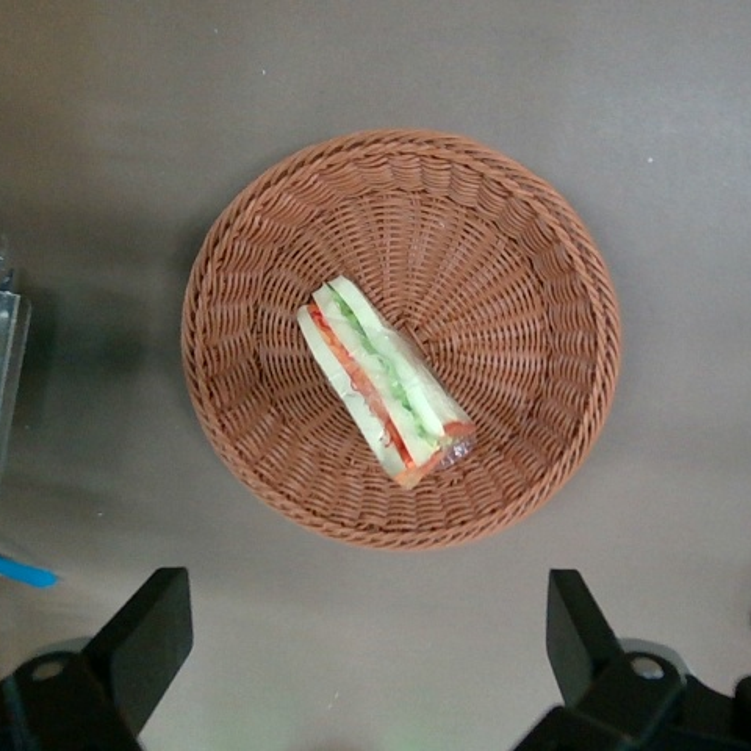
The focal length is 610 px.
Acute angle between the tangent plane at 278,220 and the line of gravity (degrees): 28
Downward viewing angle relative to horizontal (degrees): 70
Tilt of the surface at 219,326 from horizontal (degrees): 62
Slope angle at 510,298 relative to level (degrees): 5
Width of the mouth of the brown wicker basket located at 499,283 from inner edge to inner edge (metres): 0.273
